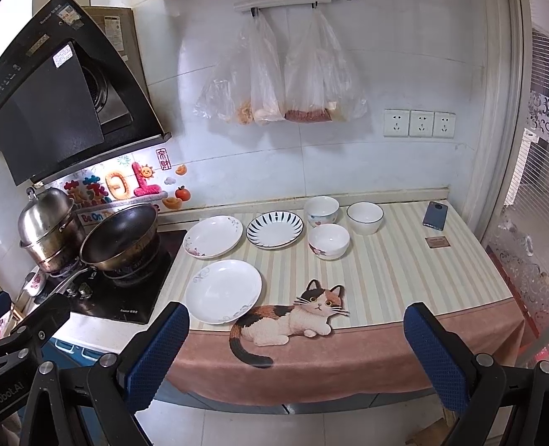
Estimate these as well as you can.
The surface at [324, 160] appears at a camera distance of 80.8 cm.
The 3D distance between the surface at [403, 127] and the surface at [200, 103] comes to 61.2 cm.
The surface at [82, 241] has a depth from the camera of 83.2 cm.
